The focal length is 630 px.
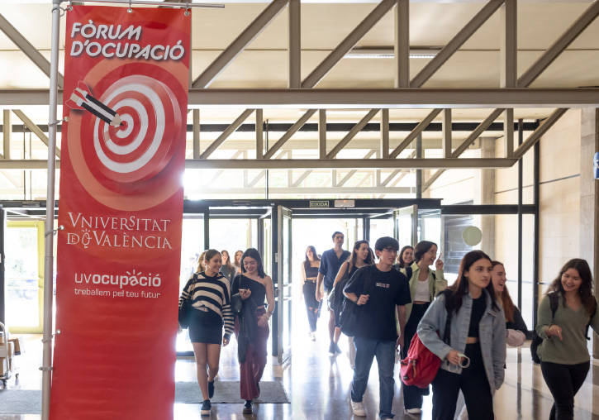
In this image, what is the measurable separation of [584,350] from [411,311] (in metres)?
1.86

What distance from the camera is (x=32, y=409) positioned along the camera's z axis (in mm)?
6309

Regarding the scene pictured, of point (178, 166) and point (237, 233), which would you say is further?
point (237, 233)

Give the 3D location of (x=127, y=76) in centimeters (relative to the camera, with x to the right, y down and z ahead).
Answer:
(-84, -65, 306)

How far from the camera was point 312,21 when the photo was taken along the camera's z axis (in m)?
6.50

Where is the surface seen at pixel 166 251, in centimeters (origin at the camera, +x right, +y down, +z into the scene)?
(-65, 20, 304)

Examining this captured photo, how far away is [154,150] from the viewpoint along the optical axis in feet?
10.0

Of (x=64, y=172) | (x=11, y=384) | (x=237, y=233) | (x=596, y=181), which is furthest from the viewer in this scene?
(x=237, y=233)

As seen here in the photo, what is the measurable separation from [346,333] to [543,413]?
7.31 ft

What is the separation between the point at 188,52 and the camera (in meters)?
3.10

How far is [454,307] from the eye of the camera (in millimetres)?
3967

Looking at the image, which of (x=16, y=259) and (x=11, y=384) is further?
(x=16, y=259)

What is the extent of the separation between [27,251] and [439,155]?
881cm

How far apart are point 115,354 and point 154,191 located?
2.62 ft

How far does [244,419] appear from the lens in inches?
237

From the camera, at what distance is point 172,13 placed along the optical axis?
3.08m

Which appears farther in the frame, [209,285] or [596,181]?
[596,181]

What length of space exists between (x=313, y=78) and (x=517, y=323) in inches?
102

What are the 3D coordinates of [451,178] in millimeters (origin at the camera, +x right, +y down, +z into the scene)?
(3205, -671, 13219)

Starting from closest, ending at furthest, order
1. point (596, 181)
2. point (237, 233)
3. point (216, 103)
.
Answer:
point (216, 103) < point (596, 181) < point (237, 233)

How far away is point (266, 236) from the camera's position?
11188mm

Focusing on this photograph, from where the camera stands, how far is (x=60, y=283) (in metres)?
3.01

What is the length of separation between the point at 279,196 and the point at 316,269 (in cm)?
353
